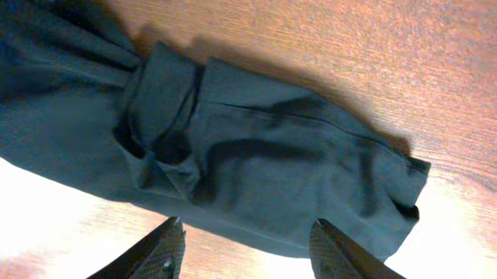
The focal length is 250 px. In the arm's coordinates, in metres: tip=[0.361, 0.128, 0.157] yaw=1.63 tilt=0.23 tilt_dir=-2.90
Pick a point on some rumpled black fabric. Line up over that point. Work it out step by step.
Rumpled black fabric: pixel (234, 147)
Spot straight below the gripper: (253, 147)
Offset right in the image: about -0.017 m
Offset up in the image: about 0.000 m
Image right, in the arm's axes = (cos(yaw), sin(yaw)) = (cos(1.63), sin(1.63)) = (-0.059, 0.998)
Image up, in the arm's axes = (-sin(yaw), cos(yaw)) = (-0.998, -0.059)
Move = offset right * image right + offset up * image up = -0.017 * (-0.059, 0.998) + 0.000 * (-0.998, -0.059) = (0.001, -0.017) m
Goal = tip + move = (0.361, 0.128) + (0.001, -0.017) = (0.362, 0.111) m
Distance to move = sqrt(0.001^2 + (-0.017)^2) = 0.017 m
Already lined up (within 0.02 m)? 0.017 < 0.02, so yes
